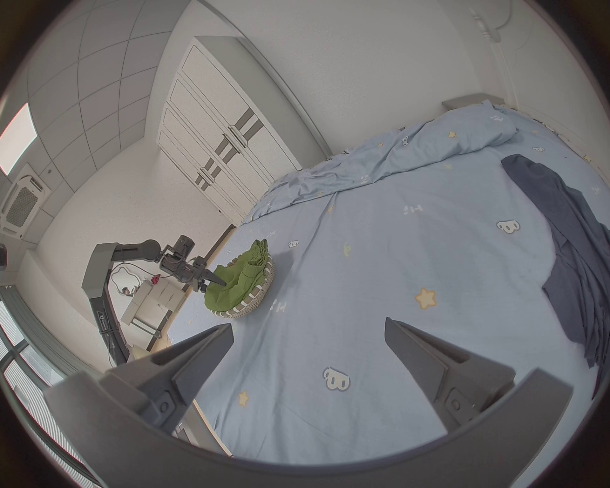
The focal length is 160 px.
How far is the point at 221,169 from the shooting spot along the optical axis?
1606 mm

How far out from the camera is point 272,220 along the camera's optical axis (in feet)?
3.00

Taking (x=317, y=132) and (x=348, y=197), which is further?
(x=317, y=132)

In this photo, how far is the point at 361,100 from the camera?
1.08m

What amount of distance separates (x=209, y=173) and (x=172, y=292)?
224.2 centimetres

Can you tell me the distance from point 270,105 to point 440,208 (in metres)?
1.43

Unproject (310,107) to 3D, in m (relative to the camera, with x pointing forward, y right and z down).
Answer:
(1.270, 0.056, -1.280)

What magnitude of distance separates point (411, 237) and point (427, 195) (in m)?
0.15

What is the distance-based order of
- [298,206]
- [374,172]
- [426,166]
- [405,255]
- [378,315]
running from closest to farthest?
[378,315] → [405,255] → [426,166] → [374,172] → [298,206]

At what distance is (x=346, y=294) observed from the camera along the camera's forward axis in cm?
33.2

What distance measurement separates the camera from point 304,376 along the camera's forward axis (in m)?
0.25

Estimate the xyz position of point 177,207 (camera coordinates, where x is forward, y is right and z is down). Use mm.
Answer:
(2630, -2427, -696)

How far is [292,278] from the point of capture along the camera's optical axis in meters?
0.46

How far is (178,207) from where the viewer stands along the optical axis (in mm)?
2643

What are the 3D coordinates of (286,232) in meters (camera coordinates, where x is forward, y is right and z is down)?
(0.697, -0.079, -0.050)

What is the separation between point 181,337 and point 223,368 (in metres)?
0.48

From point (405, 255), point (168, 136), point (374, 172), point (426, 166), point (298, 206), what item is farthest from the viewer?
point (168, 136)

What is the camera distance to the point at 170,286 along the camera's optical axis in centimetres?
242.8

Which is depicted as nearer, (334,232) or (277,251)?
(334,232)

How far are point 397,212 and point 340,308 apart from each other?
0.29m

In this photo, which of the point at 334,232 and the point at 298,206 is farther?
the point at 298,206

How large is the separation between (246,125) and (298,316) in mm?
1442

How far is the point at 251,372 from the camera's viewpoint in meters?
0.31
